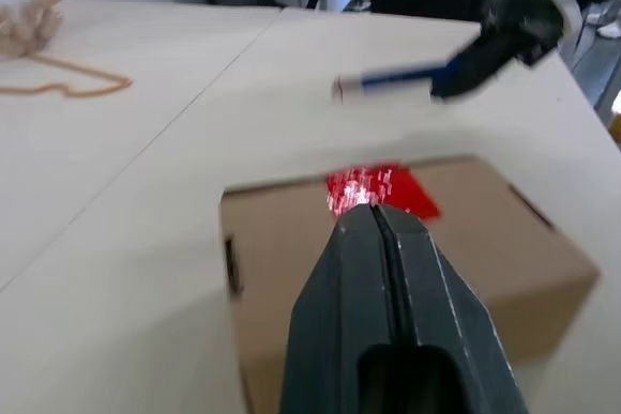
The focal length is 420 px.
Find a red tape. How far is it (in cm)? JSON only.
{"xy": [369, 188], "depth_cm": 22.1}
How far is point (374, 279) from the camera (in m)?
0.064
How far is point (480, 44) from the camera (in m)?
0.315
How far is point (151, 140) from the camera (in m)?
0.384
